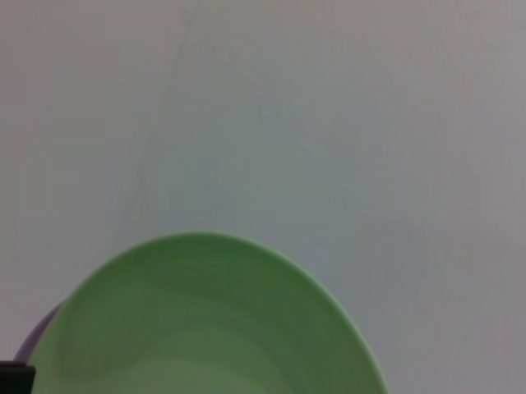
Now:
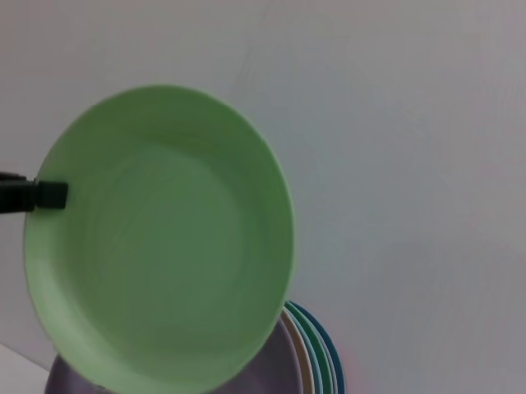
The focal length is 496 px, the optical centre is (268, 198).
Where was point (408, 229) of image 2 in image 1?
[361, 215]
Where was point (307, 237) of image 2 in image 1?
[261, 227]
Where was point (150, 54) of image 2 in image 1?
[81, 36]
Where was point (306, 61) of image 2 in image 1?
[250, 42]
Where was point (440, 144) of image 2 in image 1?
[389, 128]
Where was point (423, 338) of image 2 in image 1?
[379, 322]
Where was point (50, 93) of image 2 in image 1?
out of view
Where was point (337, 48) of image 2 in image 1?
[282, 29]
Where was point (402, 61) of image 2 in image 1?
[349, 43]
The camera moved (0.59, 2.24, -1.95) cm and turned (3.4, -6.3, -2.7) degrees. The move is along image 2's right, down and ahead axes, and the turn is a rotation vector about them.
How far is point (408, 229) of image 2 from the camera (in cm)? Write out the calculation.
Match in image 1: (361, 215)
Lens distortion: small
With the camera's turn undone = (361, 215) rotated by (-3.4, 6.3, 2.7) degrees = (418, 251)
Parallax in y = 251 − 229 = 22 px
Pixels from centre = 251 − 198 = 53 px
Depth = (focal length × move down − pixels from centre × move ahead) ÷ parallax = (496 × 2.24 − 53 × (-1.95)) ÷ 22 = (1111.04 − (-103.35)) ÷ 22 = 1214.39 ÷ 22 = 55.2 cm
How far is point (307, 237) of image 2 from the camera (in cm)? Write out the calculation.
Match in image 1: (261, 227)
Lens distortion: small
With the camera's turn undone = (261, 227) rotated by (-3.4, 6.3, 2.7) degrees = (314, 258)
Parallax in y = 258 − 237 = 21 px
Pixels from centre = 258 − 198 = 60 px
Depth = (focal length × move down − pixels from centre × move ahead) ÷ parallax = (496 × 2.24 − 60 × (-1.95)) ÷ 21 = (1111.04 − (-117)) ÷ 21 = 1228.04 ÷ 21 = 58.5 cm
